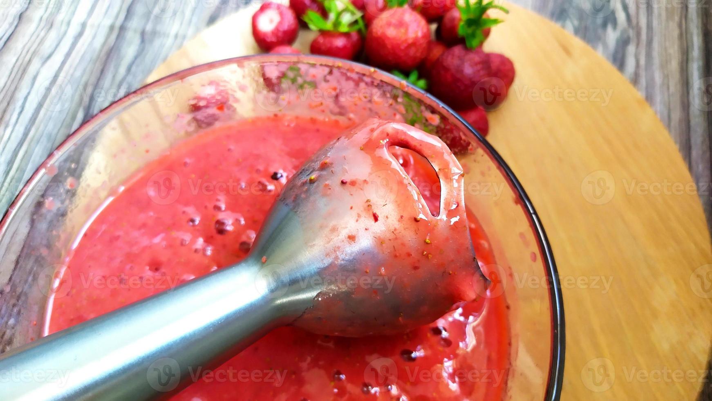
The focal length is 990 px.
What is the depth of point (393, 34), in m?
0.38
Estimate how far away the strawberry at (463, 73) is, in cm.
37.6
